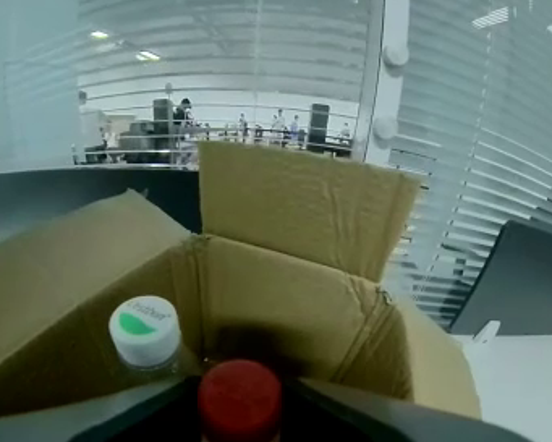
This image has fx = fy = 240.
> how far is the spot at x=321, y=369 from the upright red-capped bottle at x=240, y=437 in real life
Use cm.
Around 18.7 cm, point to point.
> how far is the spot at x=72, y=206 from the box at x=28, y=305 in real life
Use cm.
Around 32.0 cm, point to point.
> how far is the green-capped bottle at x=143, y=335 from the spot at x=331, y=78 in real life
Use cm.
Around 37.5 cm, point to point.
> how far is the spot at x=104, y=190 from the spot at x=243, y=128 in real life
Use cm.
Around 23.7 cm, point to point.
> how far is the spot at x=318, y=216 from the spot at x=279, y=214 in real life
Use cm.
Around 3.1 cm, point to point.
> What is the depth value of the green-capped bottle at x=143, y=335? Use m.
Roughly 0.090 m from the viewpoint.
